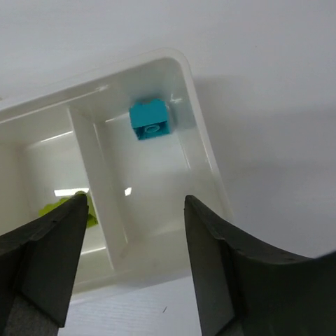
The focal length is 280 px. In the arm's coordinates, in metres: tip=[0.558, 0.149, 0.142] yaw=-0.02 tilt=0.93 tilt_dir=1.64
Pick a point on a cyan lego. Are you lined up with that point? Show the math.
Cyan lego: pixel (148, 119)
Going straight down, the gripper lands at: (155, 193)
Gap right in the picture ≈ -0.003 m
Gap up in the picture ≈ 0.063 m
Picture right, in the arm's axes = (cos(yaw), sin(yaw)) = (cos(-0.02), sin(-0.02)) = (1.000, -0.020)
Picture up, in the arm's axes = (-sin(yaw), cos(yaw)) = (0.020, 1.000)
Move = gap right * picture right + gap up * picture up = -0.003 * (1.000, -0.020) + 0.063 * (0.020, 1.000) = (-0.002, 0.063) m
New position = tip + move = (0.558, 0.149) + (-0.002, 0.063) = (0.556, 0.212) m
Distance to move = sqrt((-0.002)^2 + 0.063^2) = 0.063 m
Lined up (within 0.02 m)? 0.063 >= 0.02, so no
